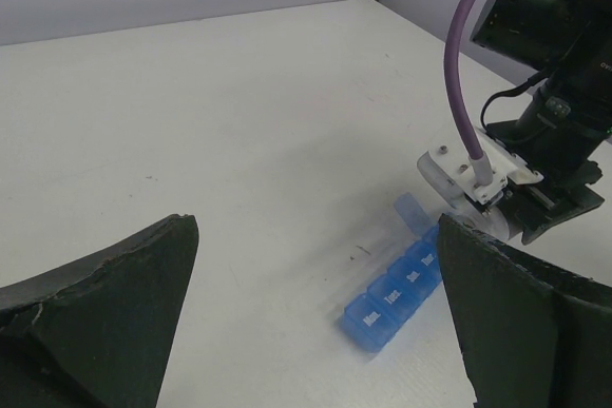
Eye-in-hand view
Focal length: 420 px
Question: What forward advance puts the fingertips level with the strip at (398, 287)?
Answer: 63mm.

Question: How far should the hand move laterally to line up with the strip at (398, 287)?
Answer: 67mm to the right.

